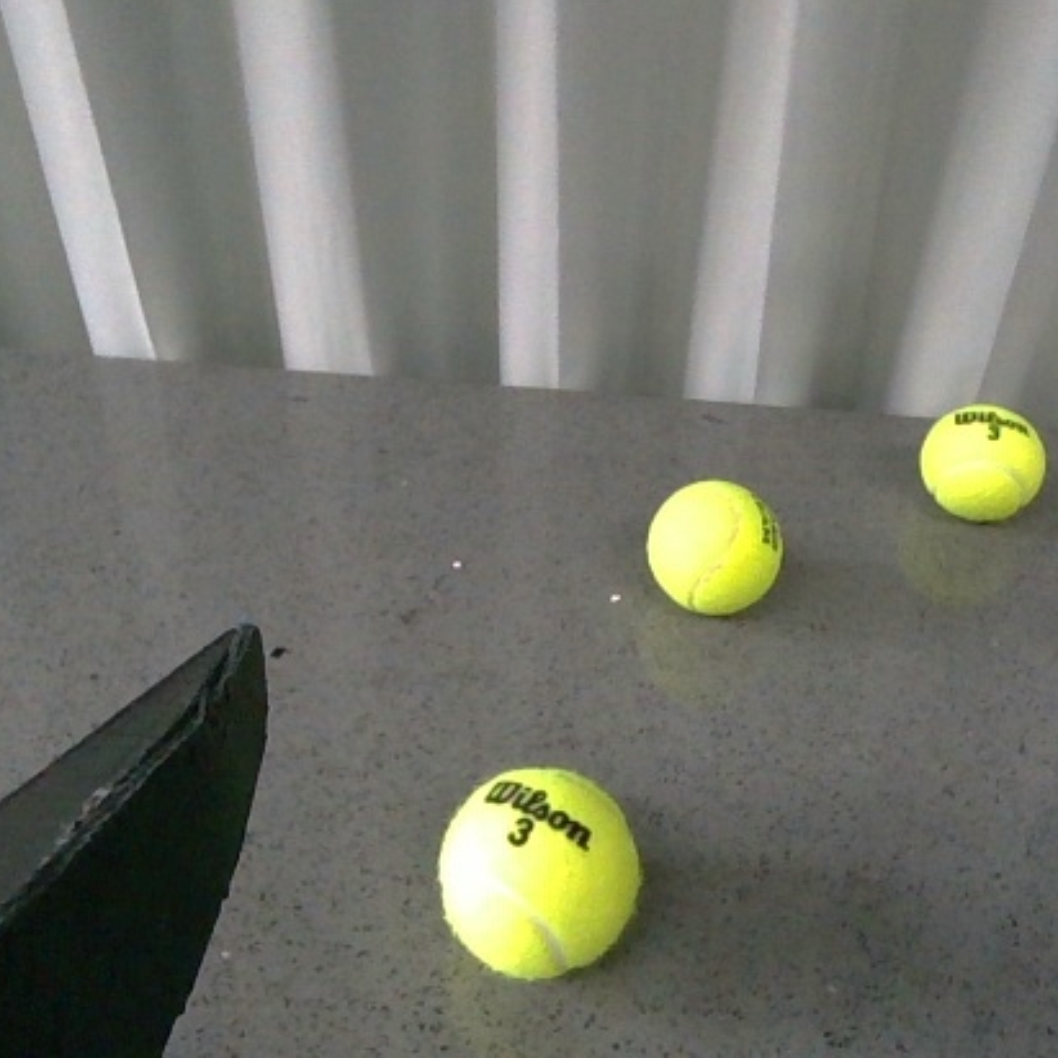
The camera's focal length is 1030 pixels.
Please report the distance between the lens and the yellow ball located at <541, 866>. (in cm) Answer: Its depth is about 32.1 cm.
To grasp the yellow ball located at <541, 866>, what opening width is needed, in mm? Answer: About 64 mm, judging by the image.
